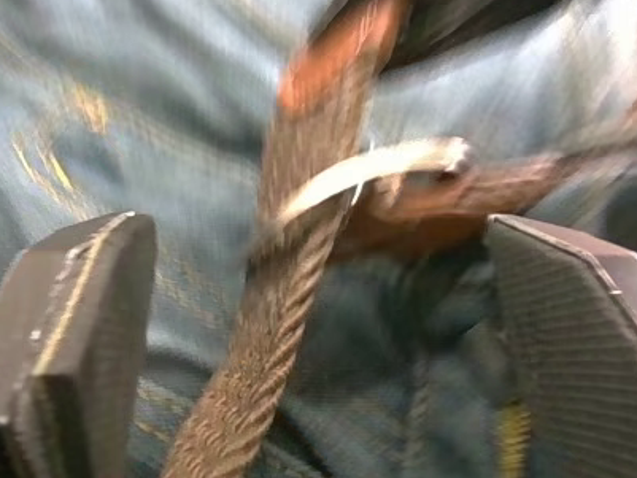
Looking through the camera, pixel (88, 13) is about 8.5 inches away.
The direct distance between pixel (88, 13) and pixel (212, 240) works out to 4.3 inches.
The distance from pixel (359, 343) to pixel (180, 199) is 2.5 inches.
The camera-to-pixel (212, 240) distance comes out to 6.4 inches.
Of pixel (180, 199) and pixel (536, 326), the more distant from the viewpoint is pixel (180, 199).
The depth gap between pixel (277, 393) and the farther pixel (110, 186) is 2.4 inches.
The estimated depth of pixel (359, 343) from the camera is 5.9 inches.
